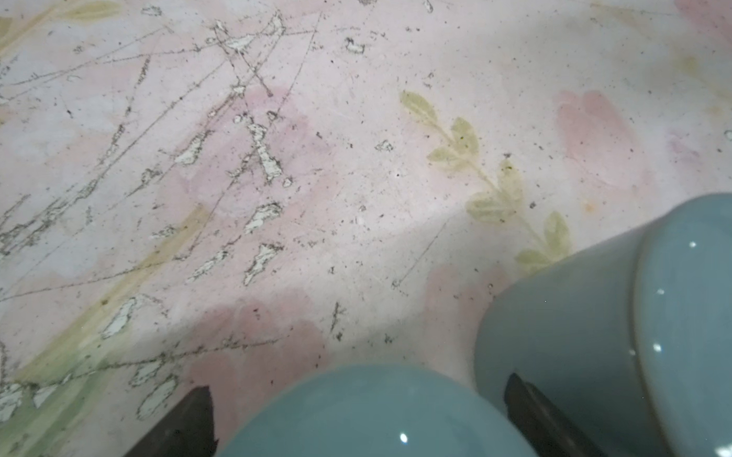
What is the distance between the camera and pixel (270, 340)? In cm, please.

approximately 14.1 cm

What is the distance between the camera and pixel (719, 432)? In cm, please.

approximately 6.8 cm

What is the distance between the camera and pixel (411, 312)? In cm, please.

approximately 15.4 cm

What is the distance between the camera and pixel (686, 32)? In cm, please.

approximately 25.8 cm

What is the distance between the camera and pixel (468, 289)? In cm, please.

approximately 16.2 cm

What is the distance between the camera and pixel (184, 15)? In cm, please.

approximately 18.7 cm

